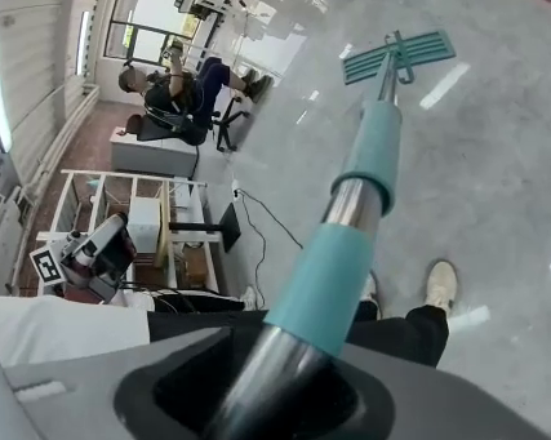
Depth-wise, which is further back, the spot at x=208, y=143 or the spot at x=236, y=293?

The spot at x=208, y=143

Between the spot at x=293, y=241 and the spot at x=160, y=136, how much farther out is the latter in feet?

1.0 ft

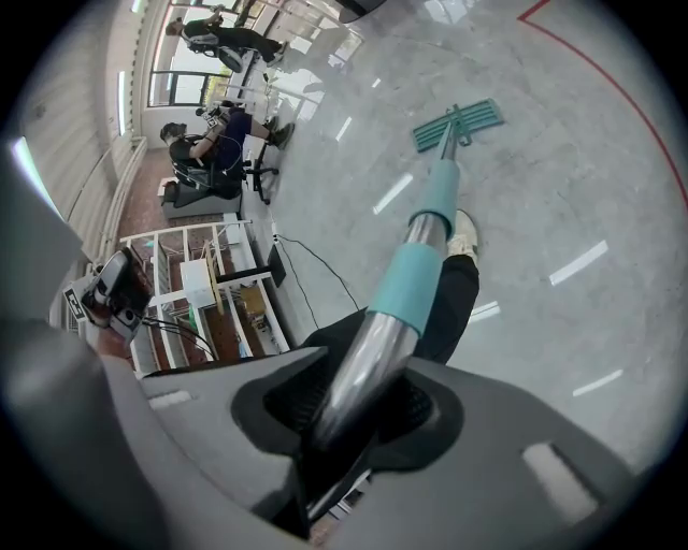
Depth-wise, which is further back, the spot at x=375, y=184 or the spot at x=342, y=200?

The spot at x=342, y=200

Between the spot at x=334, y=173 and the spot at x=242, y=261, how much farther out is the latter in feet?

5.0 ft

